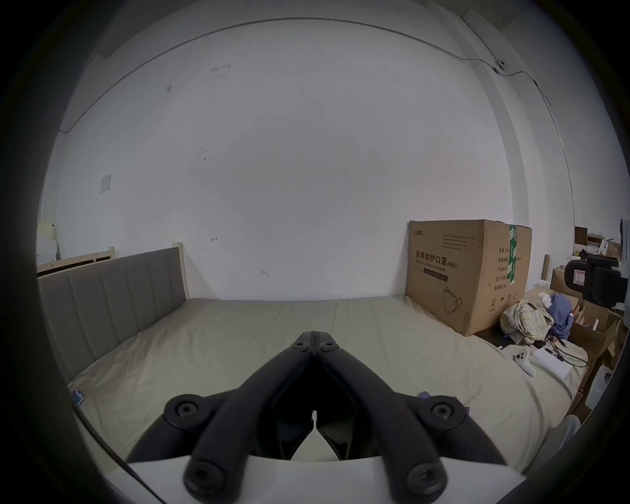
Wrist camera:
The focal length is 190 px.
depth of the spot at pixel (206, 191)
1030 millimetres

what depth is the spot at pixel (445, 291) at
758 millimetres

Between the spot at pixel (473, 273) and the spot at pixel (471, 184), which is at greater depth?
the spot at pixel (471, 184)

Quick one: depth of the spot at pixel (394, 241)?
1137 millimetres

